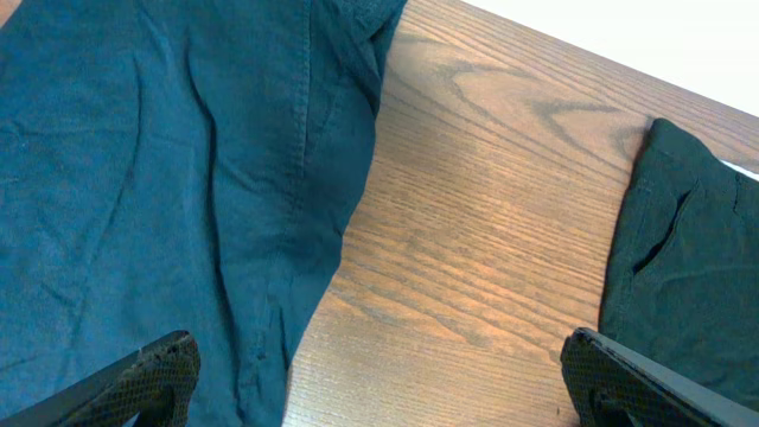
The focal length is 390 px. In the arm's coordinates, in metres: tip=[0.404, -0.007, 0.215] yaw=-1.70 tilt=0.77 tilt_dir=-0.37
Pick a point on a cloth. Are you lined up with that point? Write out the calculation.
Cloth: at (681, 295)
Where the gripper would land if lowered vertically: (315, 332)
Error right in the picture ≈ 0.362 m
Error up in the picture ≈ 0.037 m
Picture right, in the arm's axes = (cos(yaw), sin(yaw)) = (cos(-1.70), sin(-1.70)) = (-0.129, -0.992)
Picture up, in the arm's axes = (-sin(yaw), cos(yaw)) = (0.992, -0.129)
Move = error right × picture right + error up × picture up = 0.362 × (-0.129, -0.992) + 0.037 × (0.992, -0.129) = (-0.010, -0.364) m
Goal = tip + move = (0.404, -0.007) + (-0.010, -0.364) = (0.394, -0.371) m
Distance to move = √((-0.010)² + (-0.364)²) = 0.364 m
Lined up (within 0.02 m)? 0.364 ≥ 0.02, so no
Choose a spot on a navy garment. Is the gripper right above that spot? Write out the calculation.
Navy garment: at (191, 106)
Where the gripper would land if lowered vertically: (315, 332)
Error right in the picture ≈ -0.095 m
Error up in the picture ≈ 0.144 m
Picture right, in the arm's axes = (cos(yaw), sin(yaw)) = (cos(-1.70), sin(-1.70)) = (-0.129, -0.992)
Picture up, in the arm's axes = (-sin(yaw), cos(yaw)) = (0.992, -0.129)
Move = error right × picture right + error up × picture up = -0.095 × (-0.129, -0.992) + 0.144 × (0.992, -0.129) = (0.155, 0.076) m
Goal = tip + move = (0.404, -0.007) + (0.155, 0.076) = (0.559, 0.069) m
Distance to move = √(0.155² + 0.076²) = 0.173 m
Lined up (within 0.02 m)? 0.173 ≥ 0.02, so no
